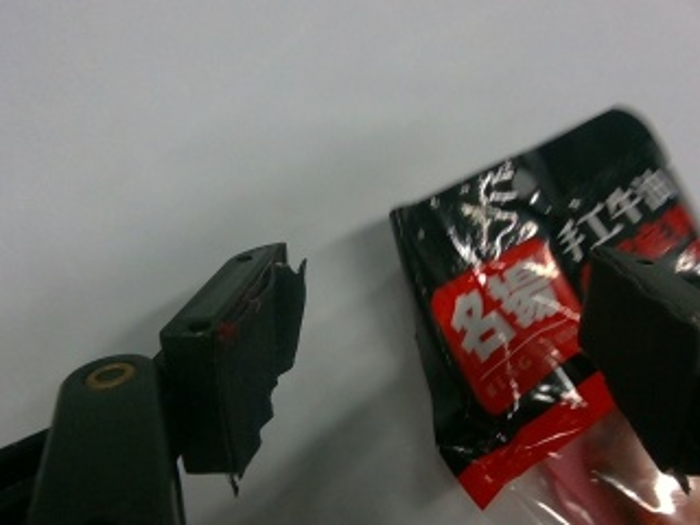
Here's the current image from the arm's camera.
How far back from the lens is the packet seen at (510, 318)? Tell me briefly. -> Looking through the camera, the packet seen at (510, 318) is about 11.2 centimeters away.
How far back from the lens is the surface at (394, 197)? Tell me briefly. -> Looking through the camera, the surface at (394, 197) is about 14.3 centimeters away.
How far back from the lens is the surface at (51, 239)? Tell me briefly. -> Looking through the camera, the surface at (51, 239) is about 12.9 centimeters away.
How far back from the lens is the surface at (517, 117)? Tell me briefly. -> Looking through the camera, the surface at (517, 117) is about 16.0 centimeters away.
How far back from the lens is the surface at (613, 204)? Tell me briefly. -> Looking through the camera, the surface at (613, 204) is about 12.9 centimeters away.
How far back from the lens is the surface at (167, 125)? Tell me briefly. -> Looking through the camera, the surface at (167, 125) is about 14.5 centimeters away.
